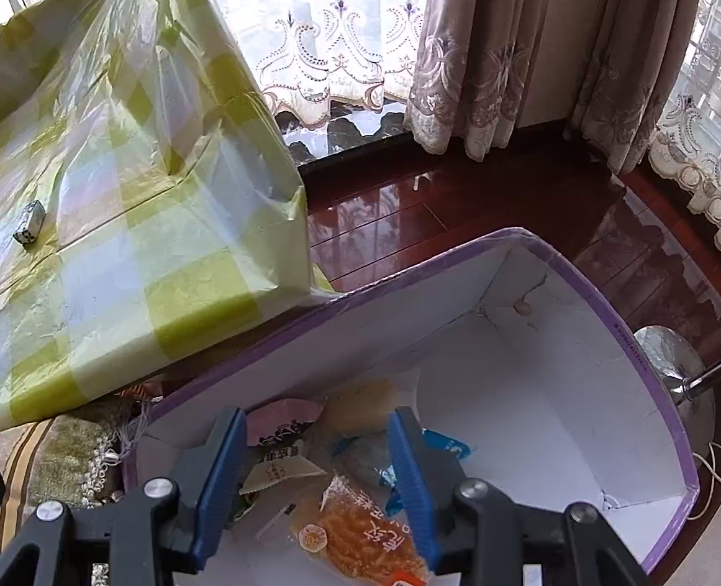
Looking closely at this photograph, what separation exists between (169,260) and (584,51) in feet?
4.743

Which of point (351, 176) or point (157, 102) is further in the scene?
point (351, 176)

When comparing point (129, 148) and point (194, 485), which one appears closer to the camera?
point (194, 485)

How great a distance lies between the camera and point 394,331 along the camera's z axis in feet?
0.931

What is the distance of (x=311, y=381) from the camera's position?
0.272 m

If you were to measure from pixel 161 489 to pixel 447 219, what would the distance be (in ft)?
3.567

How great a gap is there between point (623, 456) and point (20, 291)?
0.477 m

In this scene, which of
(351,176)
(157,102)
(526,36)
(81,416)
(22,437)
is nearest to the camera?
(22,437)

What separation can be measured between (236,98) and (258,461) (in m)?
0.246

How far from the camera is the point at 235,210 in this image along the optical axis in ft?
0.697

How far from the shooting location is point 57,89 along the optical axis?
0.343m

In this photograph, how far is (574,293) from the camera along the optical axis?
244 mm

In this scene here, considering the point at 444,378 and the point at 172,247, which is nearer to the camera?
the point at 172,247

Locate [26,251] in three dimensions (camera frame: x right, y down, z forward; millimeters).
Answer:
(-259, -38, 214)

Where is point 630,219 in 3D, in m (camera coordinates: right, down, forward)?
(1.069, -0.304, 1.218)

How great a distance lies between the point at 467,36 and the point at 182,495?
986mm

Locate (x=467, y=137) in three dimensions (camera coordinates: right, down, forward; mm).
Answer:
(315, -449, 1014)

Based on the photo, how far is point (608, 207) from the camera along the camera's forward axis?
48.31 inches

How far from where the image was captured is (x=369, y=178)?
1.155 metres

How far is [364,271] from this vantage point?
974 mm

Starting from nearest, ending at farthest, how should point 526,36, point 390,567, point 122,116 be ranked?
point 390,567 → point 122,116 → point 526,36

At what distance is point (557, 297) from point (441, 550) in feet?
0.791

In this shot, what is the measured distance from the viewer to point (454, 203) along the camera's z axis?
1.117 metres
